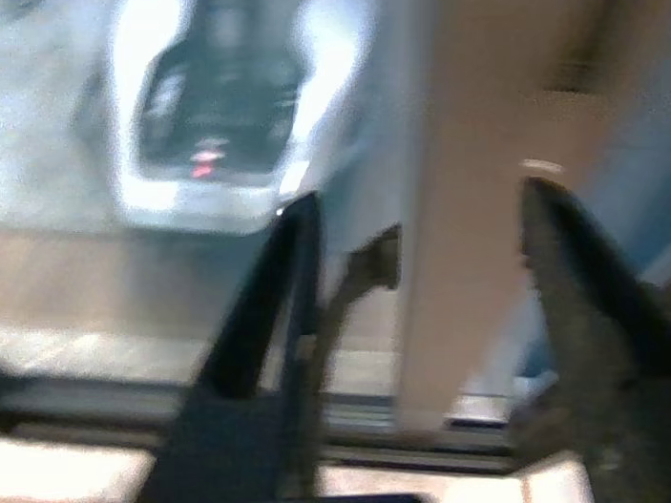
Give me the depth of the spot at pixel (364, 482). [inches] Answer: It's about 43.7 inches away.
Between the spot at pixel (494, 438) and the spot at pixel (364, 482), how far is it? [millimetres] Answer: Looks like 248 millimetres.
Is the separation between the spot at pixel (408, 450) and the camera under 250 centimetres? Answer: Yes
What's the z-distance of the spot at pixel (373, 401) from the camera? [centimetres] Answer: The camera is 117.4 centimetres from the spot at pixel (373, 401).
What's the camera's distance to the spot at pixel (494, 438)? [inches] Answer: Roughly 44.3 inches from the viewpoint.
